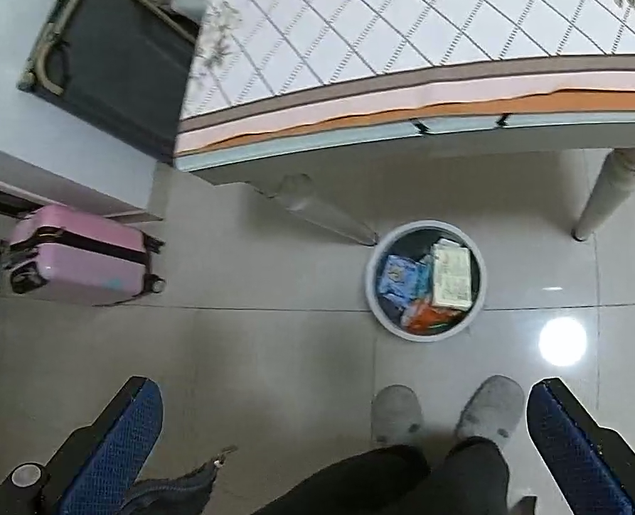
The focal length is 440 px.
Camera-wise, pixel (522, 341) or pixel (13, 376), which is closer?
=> The nearer to the camera, of pixel (522, 341) and pixel (13, 376), is pixel (522, 341).
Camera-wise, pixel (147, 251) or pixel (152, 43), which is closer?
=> The nearer to the camera, of pixel (147, 251) and pixel (152, 43), is pixel (152, 43).
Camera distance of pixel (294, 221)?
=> The photo places pixel (294, 221) at a depth of 1.27 m.
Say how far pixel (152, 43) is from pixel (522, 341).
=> The actual distance between pixel (152, 43) and pixel (522, 341) is close to 1.34 m.
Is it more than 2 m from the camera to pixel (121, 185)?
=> No.
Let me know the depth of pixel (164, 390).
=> Relative to the camera, pixel (164, 390) sits at a depth of 1.34 m.
